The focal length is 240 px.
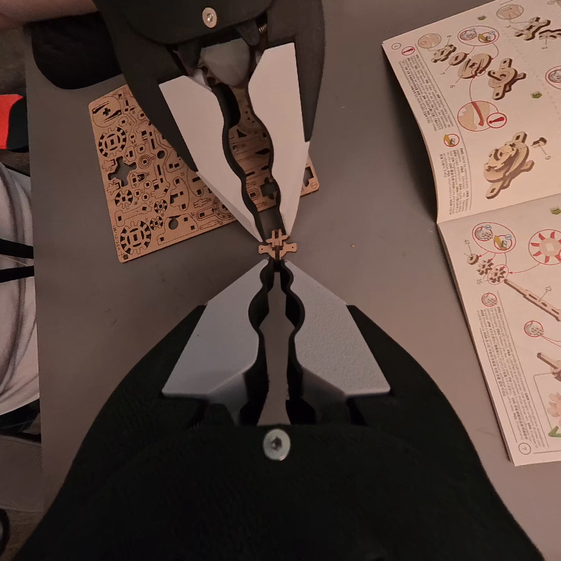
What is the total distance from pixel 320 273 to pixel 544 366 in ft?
0.476

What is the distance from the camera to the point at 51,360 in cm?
21.0

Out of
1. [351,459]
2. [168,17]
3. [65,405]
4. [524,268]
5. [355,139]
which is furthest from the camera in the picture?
[65,405]

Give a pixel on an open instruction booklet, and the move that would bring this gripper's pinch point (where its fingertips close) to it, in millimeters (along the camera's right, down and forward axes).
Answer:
(485,152), offset (128, -66, -8)

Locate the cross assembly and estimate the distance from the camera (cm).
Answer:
[277,247], 17.6 cm

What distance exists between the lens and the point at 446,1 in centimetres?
17.5

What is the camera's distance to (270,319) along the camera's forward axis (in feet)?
0.581

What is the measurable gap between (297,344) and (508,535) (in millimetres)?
56

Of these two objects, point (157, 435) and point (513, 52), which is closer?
point (157, 435)

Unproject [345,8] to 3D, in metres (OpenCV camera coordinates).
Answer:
(0.052, -0.218, 0.189)

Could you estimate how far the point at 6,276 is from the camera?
0.229 m

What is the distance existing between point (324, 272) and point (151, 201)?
160mm

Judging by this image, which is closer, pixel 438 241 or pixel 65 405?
pixel 438 241

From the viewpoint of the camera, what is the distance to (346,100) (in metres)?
0.182

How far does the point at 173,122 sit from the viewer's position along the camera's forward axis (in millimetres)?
122

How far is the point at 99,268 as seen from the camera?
8.28 inches

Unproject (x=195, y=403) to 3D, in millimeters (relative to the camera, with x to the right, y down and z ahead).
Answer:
(-22, 32, 62)

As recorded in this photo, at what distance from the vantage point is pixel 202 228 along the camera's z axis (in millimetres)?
193

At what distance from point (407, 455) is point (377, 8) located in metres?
0.288
